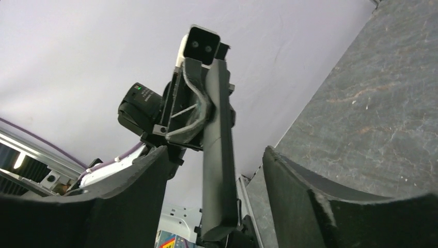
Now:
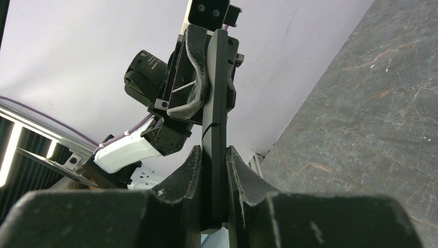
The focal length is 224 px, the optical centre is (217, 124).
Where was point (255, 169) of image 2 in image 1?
[241, 192]
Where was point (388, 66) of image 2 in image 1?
[367, 104]
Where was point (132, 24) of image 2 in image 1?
[124, 43]
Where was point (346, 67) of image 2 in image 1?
[329, 99]
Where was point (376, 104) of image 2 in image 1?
[358, 139]
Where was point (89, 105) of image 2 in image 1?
[73, 121]
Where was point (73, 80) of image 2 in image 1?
[57, 95]
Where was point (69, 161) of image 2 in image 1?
[47, 179]
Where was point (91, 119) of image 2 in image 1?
[74, 135]
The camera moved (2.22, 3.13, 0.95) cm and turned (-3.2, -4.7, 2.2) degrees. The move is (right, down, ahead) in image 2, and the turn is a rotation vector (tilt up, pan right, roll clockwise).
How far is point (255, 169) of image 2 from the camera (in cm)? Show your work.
Match in image 1: (241, 192)
Lens distortion: small
Corrected for the turn = (241, 192) rotated by (3.2, 4.7, -2.2) degrees = (262, 178)
Shift in y = 178 - 169 = 9 px, too small to triangulate
Estimated depth: about 75.5 cm
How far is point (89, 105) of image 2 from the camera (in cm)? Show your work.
Match in image 1: (73, 121)
Lens distortion: small
Corrected for the turn = (73, 121) rotated by (3.2, 4.7, -2.2) degrees = (97, 114)
Shift in y = 114 - 105 = 9 px, too small to triangulate
Estimated depth: about 77.3 cm
